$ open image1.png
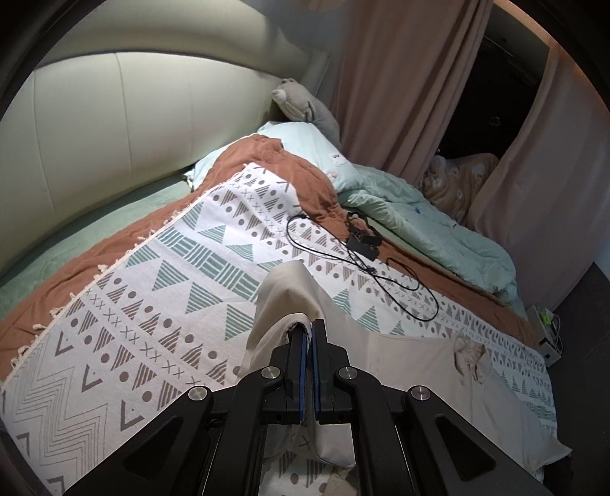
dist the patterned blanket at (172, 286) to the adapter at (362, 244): 50.4 centimetres
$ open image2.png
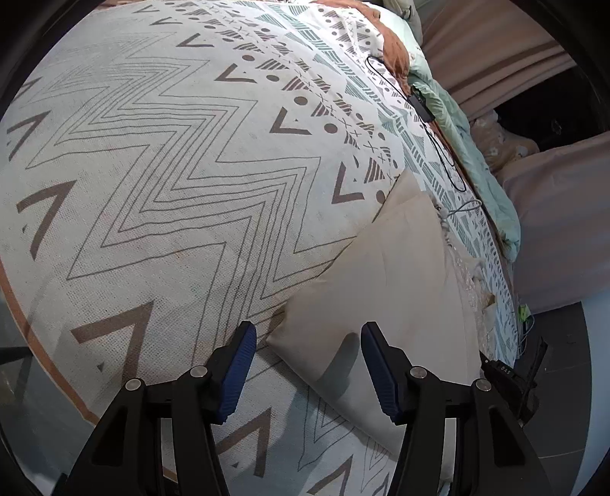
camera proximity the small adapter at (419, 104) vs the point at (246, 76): The point at (246, 76)
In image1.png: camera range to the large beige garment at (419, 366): 42.3 centimetres
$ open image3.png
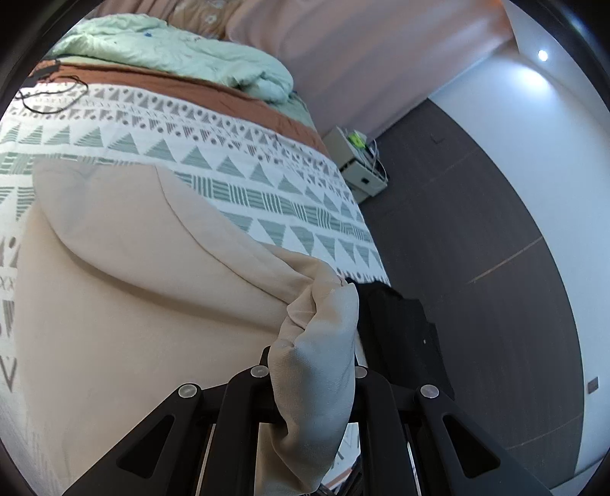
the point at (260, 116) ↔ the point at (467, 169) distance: 130.0 centimetres
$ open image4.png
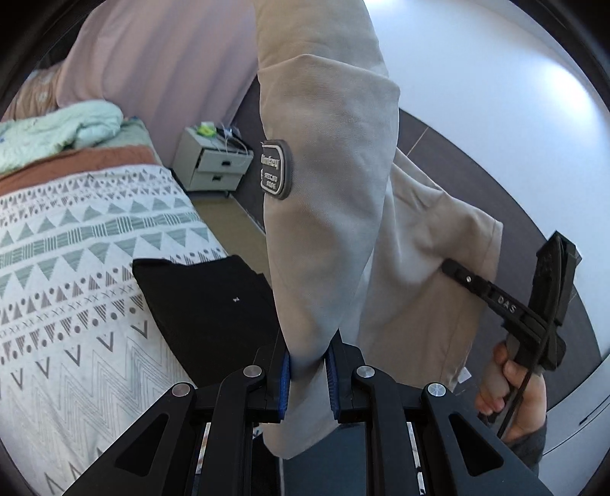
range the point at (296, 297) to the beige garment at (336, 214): 3.5 centimetres
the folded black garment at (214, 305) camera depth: 39.6 centimetres
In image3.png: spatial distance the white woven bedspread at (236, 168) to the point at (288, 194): 14.2 centimetres
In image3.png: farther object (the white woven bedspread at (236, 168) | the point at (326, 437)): The white woven bedspread at (236, 168)
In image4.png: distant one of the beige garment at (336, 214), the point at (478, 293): The point at (478, 293)
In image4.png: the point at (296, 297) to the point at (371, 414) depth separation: 3.0 centimetres
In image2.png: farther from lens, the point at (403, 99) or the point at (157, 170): The point at (403, 99)
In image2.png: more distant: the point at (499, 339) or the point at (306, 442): The point at (499, 339)
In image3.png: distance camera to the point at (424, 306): 131.9 centimetres
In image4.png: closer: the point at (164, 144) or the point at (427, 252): The point at (427, 252)
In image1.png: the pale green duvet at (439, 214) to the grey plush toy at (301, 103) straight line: 89.7 centimetres
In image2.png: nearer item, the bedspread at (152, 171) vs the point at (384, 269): The bedspread at (152, 171)
